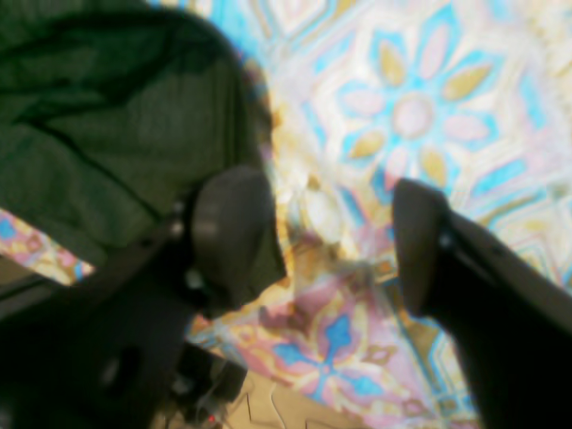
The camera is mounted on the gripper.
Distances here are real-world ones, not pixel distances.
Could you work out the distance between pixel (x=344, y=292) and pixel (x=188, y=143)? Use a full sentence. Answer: Pixel (x=344, y=292) and pixel (x=188, y=143) are 10.1 cm apart.
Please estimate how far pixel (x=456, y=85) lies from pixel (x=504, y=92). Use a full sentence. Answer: The 3D distance between pixel (x=456, y=85) and pixel (x=504, y=92) comes to 1.8 cm.
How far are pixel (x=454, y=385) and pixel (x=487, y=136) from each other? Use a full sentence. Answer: The vector from pixel (x=454, y=385) to pixel (x=487, y=136) has a length of 11.6 cm.
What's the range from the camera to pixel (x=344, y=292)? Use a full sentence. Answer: Looking through the camera, pixel (x=344, y=292) is about 15.9 cm away.
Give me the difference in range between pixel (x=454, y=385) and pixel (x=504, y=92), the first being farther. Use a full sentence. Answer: With pixel (x=504, y=92) set to zero depth, pixel (x=454, y=385) sits at 3.3 cm.
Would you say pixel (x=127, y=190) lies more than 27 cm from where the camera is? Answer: No
